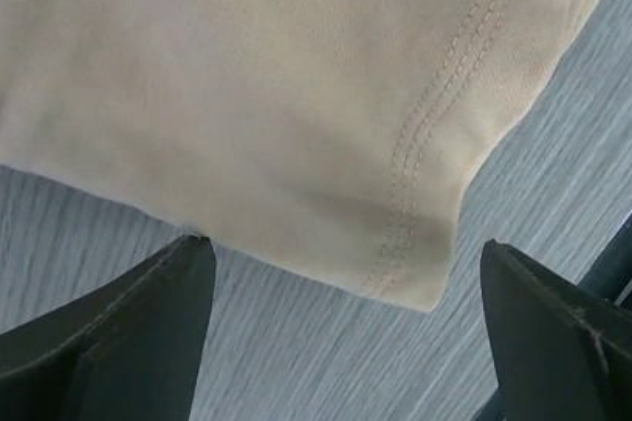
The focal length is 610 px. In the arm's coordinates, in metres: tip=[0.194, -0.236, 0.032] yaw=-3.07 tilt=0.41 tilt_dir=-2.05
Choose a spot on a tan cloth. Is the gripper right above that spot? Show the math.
Tan cloth: pixel (259, 23)
Going straight down, the gripper lands at: (341, 241)
Gap right in the picture ≈ -0.015 m
Gap up in the picture ≈ 0.053 m
Picture right, in the arm's axes = (cos(yaw), sin(yaw)) = (cos(-3.07), sin(-3.07)) = (-0.997, -0.072)
Picture up, in the arm's axes = (-sin(yaw), cos(yaw)) = (0.072, -0.997)
Move = gap right × picture right + gap up × picture up = -0.015 × (-0.997, -0.072) + 0.053 × (0.072, -0.997) = (0.019, -0.052) m
Goal = tip + move = (0.194, -0.236) + (0.019, -0.052) = (0.213, -0.288) m
Distance to move = √(0.019² + (-0.052)²) = 0.055 m
Lined up (within 0.02 m)? 0.055 ≥ 0.02, so no
